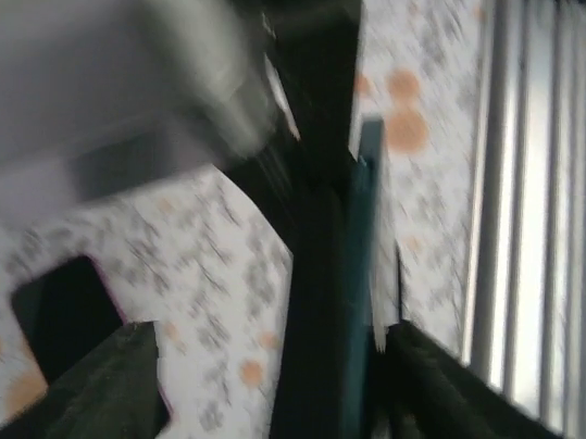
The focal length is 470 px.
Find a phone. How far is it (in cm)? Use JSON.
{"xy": [66, 311], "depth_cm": 35.3}
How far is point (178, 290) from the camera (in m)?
0.37
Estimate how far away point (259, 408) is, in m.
0.35
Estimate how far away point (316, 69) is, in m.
0.11
